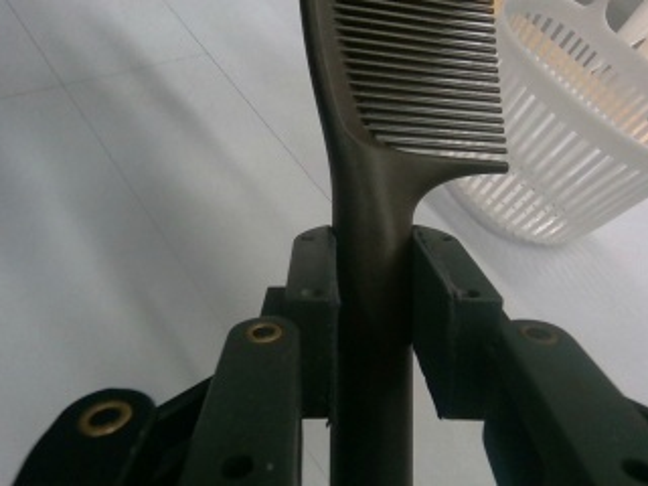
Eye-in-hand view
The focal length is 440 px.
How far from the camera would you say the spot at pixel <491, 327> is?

About 7.2 centimeters

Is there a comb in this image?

Yes

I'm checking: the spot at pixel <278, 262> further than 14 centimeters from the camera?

Yes

